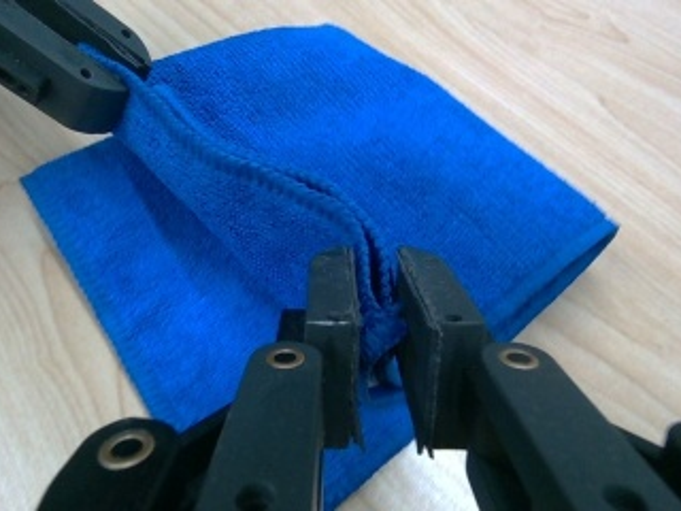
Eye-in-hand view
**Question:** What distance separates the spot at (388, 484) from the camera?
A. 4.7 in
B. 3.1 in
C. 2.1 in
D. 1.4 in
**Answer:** A. 4.7 in

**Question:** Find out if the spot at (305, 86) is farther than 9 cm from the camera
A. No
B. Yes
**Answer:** B. Yes

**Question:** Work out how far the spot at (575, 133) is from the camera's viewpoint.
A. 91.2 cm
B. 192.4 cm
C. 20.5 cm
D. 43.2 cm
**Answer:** C. 20.5 cm

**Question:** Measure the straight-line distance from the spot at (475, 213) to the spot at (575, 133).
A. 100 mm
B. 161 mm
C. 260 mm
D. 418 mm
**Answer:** A. 100 mm

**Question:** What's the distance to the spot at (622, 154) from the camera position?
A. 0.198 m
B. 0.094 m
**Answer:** A. 0.198 m

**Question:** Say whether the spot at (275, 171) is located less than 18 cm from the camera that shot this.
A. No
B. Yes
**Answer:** B. Yes

